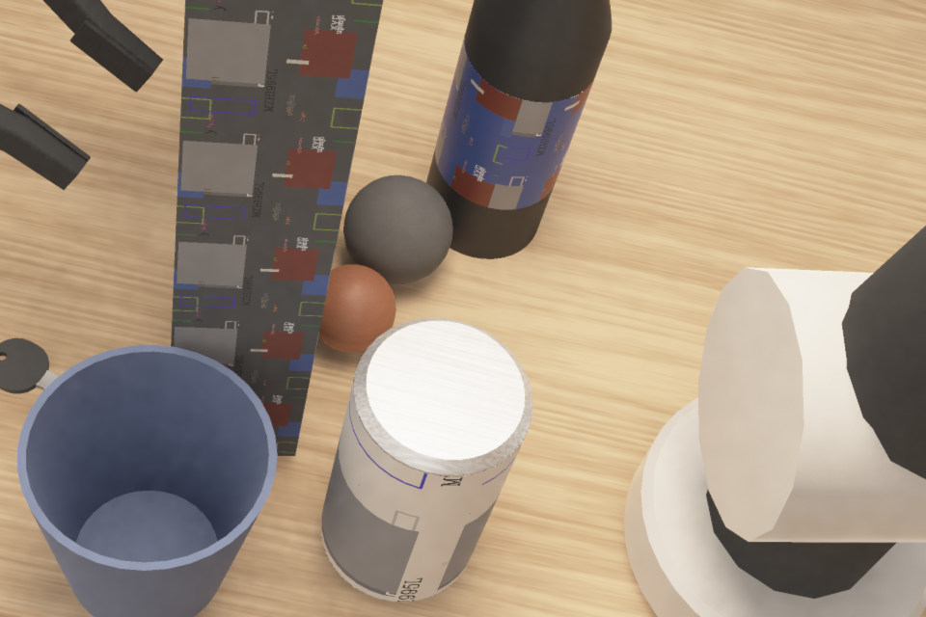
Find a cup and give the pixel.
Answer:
(147, 477)

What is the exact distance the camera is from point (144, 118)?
2.393ft

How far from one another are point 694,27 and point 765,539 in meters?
0.392

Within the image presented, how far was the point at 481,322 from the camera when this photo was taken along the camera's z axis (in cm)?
69.8

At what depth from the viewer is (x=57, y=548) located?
1.692 ft

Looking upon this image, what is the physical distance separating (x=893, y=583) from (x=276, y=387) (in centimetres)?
27.1

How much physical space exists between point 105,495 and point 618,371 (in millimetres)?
244

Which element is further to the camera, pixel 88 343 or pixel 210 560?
pixel 88 343

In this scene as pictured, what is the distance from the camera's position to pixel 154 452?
59.6cm

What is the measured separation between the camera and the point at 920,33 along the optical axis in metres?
0.874

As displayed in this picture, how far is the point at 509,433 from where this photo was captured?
524mm

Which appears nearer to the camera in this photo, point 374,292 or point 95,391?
point 95,391

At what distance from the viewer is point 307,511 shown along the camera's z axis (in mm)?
627

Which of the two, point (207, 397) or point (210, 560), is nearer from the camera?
point (210, 560)

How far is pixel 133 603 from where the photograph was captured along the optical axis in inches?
21.35

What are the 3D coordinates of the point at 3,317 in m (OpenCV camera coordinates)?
(-0.204, 0.004, 0.652)

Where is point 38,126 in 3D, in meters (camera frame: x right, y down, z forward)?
(-0.166, -0.071, 0.576)

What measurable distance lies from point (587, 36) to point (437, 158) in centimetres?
11.5

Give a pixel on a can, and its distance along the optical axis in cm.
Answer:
[422, 456], 51.3 cm
